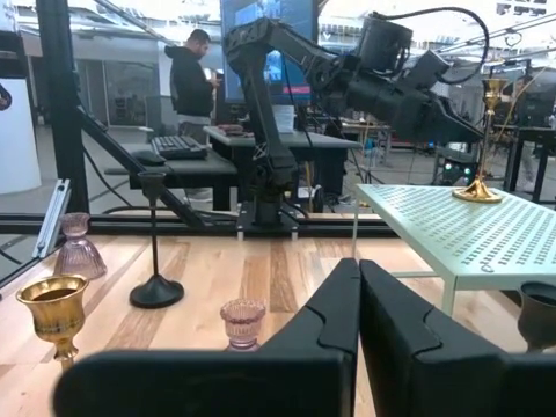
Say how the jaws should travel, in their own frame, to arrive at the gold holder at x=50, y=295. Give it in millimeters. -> 166 mm to the left, 64 mm down, 85 mm forward
